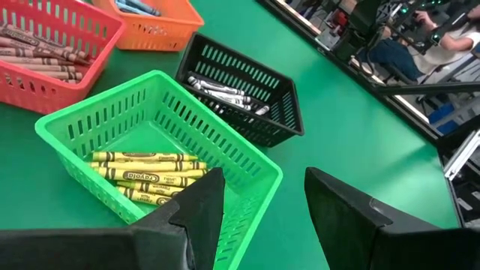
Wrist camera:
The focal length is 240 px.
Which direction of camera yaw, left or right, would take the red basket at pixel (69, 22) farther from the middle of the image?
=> right
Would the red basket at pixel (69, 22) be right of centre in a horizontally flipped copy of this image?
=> yes
